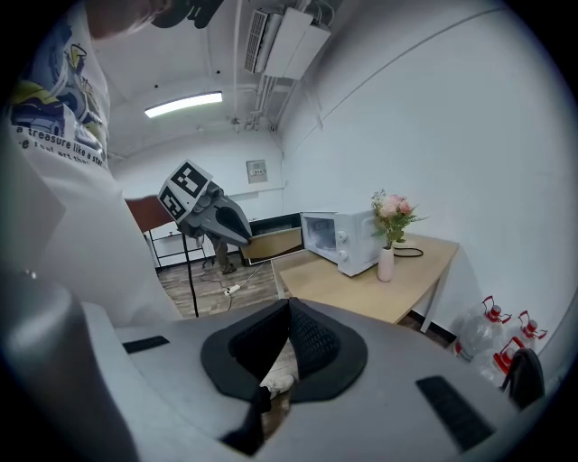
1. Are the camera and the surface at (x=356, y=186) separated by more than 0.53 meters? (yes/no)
yes
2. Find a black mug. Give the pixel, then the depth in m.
I don't see the black mug anywhere in the frame.
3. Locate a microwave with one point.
(x=340, y=239)
